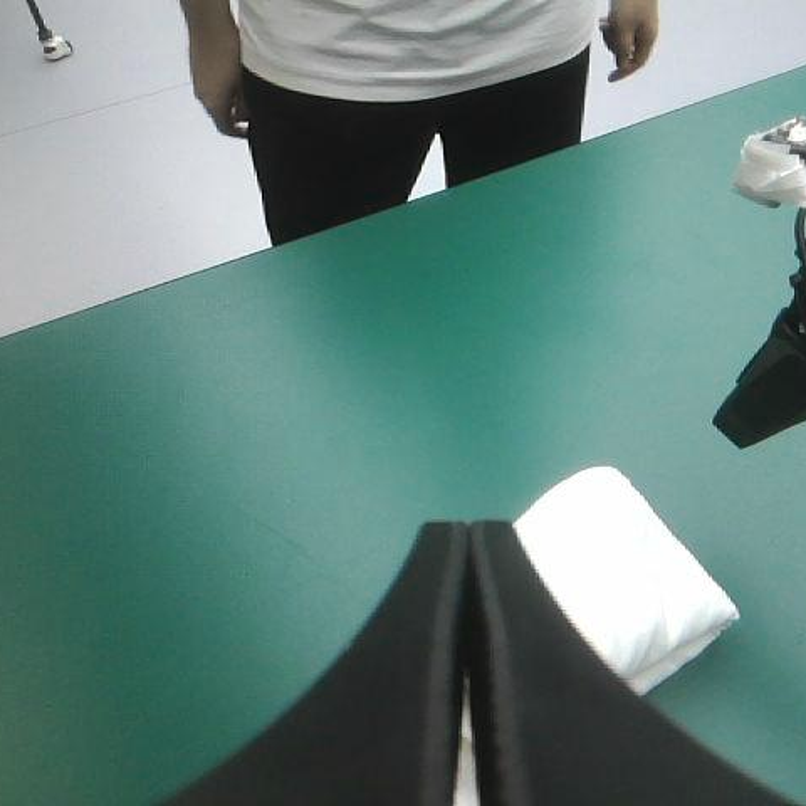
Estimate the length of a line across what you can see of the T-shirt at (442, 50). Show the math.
Physical span ~ 33.6 cm
Opposite edges: (242, 50), (580, 50)
Span in pixels = 580 - 242 = 338 px
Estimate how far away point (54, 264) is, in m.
1.969
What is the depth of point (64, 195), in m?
2.144
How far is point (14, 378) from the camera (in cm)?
66.5
